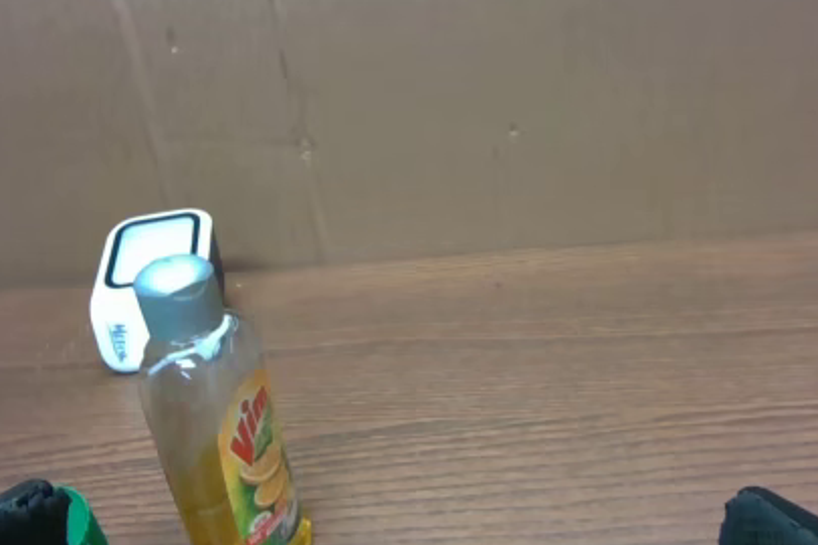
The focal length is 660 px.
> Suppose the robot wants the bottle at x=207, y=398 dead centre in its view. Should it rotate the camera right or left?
Left.
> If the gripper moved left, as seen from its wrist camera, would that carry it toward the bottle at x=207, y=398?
Yes.
